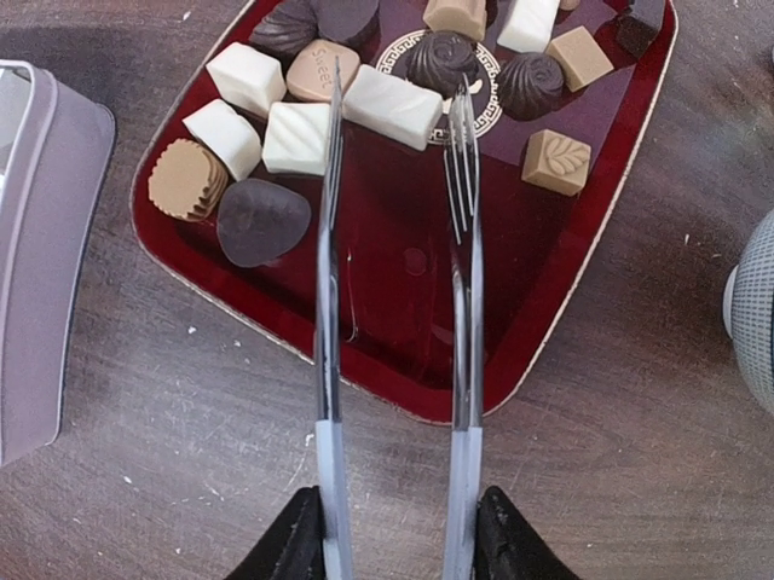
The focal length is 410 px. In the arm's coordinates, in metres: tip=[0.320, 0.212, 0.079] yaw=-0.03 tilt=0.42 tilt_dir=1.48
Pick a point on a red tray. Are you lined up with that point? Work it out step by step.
Red tray: at (541, 235)
Going straight down, the gripper lands at: (394, 421)
Error right in the image: about 0.062 m
Error up in the image: about 0.074 m
Image right, in the arm's axes = (cos(yaw), sin(yaw)) = (cos(-0.03), sin(-0.03)) = (1.000, -0.030)
Image up, in the arm's axes = (-sin(yaw), cos(yaw)) = (0.030, 1.000)
Move = error right * image right + error up * image up = 0.062 * (1.000, -0.030) + 0.074 * (0.030, 1.000) = (0.064, 0.072) m
Target = tip + move = (0.320, 0.212) + (0.064, 0.072) = (0.384, 0.284) m
Distance to move = sqrt(0.064^2 + 0.072^2) = 0.096 m
Lined up (within 0.02 m)? 0.096 >= 0.02, so no
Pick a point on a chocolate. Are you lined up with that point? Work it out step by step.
Chocolate: at (530, 83)
Going straight down, the gripper lands at: (394, 421)
Error right in the image: about 0.056 m
Error up in the image: about 0.133 m
Image right, in the arm's axes = (cos(yaw), sin(yaw)) = (cos(-0.03), sin(-0.03)) = (1.000, -0.030)
Image up, in the arm's axes = (-sin(yaw), cos(yaw)) = (0.030, 1.000)
Move = error right * image right + error up * image up = 0.056 * (1.000, -0.030) + 0.133 * (0.030, 1.000) = (0.060, 0.131) m
Target = tip + move = (0.320, 0.212) + (0.060, 0.131) = (0.380, 0.343) m
Distance to move = sqrt(0.060^2 + 0.131^2) = 0.144 m
Lined up (within 0.02 m)? 0.144 >= 0.02, so no
